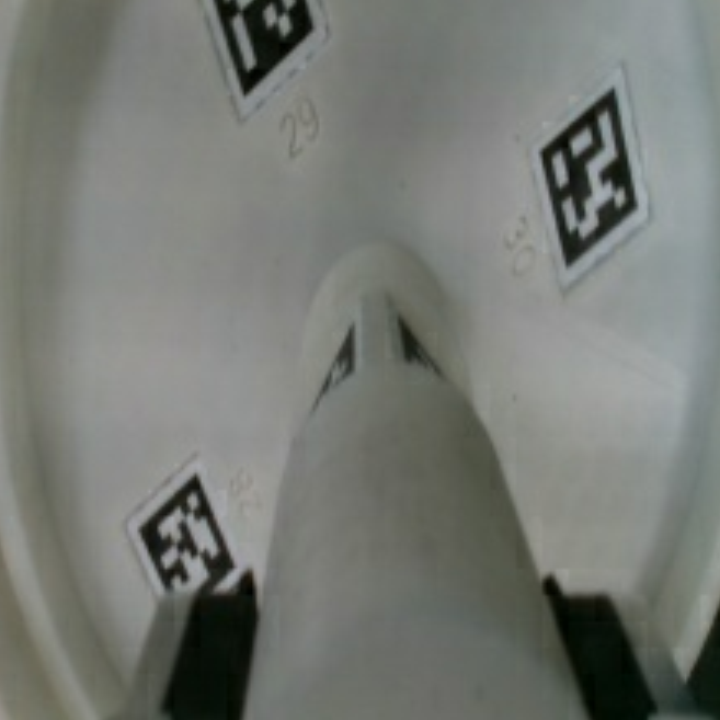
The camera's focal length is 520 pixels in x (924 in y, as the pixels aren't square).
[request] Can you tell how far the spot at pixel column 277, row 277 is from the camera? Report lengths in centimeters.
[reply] Estimated at 13.6cm.
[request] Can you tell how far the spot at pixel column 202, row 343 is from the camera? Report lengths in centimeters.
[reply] Estimated at 13.9cm.
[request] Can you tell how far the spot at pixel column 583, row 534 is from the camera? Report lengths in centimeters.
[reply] Estimated at 15.3cm.
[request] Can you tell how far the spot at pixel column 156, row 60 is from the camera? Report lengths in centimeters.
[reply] Estimated at 12.6cm.
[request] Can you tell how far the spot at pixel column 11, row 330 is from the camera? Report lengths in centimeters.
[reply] Estimated at 12.9cm.
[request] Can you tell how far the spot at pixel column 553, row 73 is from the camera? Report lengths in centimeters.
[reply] Estimated at 12.8cm.
